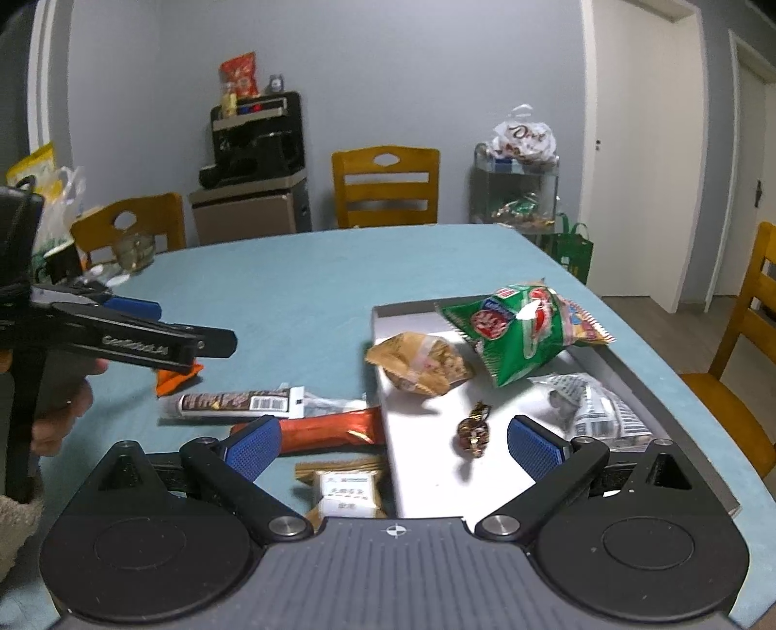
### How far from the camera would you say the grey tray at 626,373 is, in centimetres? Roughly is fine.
24 centimetres.

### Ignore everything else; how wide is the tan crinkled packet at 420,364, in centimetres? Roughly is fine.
5 centimetres.

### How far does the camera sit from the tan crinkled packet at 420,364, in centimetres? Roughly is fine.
26 centimetres.

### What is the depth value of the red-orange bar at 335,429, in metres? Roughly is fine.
0.24 metres.

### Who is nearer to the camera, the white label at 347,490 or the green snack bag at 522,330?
The white label.

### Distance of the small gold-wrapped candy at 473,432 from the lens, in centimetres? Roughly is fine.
23 centimetres.

